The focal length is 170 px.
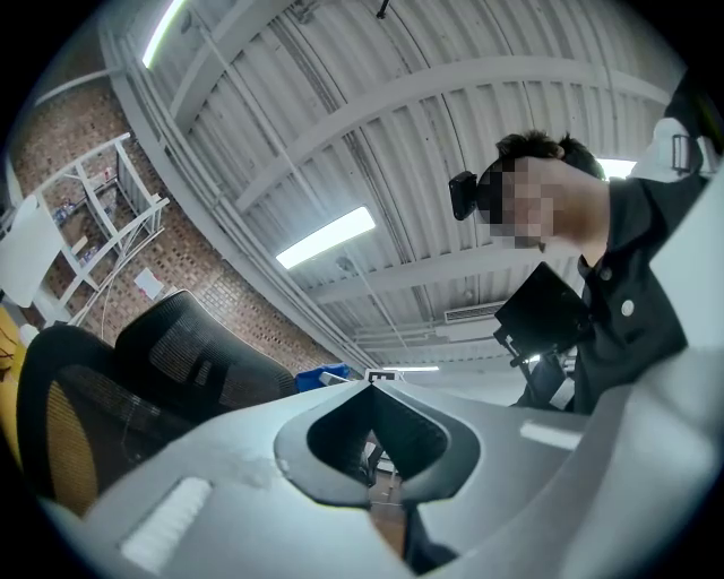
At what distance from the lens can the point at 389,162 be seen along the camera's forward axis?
1.336 meters

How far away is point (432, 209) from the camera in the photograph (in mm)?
1566

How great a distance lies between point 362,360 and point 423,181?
11.205ft

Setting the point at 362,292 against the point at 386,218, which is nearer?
the point at 386,218

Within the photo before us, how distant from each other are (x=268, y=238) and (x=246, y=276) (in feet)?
2.101

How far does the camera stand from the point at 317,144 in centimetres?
112.1

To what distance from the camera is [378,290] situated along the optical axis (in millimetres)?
2212

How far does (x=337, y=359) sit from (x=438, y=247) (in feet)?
9.347

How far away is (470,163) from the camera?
45.73 inches

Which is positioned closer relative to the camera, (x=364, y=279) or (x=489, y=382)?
(x=364, y=279)

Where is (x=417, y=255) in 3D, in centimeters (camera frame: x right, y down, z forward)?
(63.3, -45.9, 200.0)

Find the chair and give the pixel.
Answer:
(170,352)

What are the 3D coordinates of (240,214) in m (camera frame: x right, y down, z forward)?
(-1.532, -0.962, 1.712)

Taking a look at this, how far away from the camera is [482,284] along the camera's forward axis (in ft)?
6.680

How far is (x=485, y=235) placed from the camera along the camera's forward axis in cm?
159.5

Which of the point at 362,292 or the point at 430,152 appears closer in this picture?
the point at 430,152

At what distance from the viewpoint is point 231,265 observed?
1.931 m

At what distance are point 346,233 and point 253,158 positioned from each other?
154.7cm
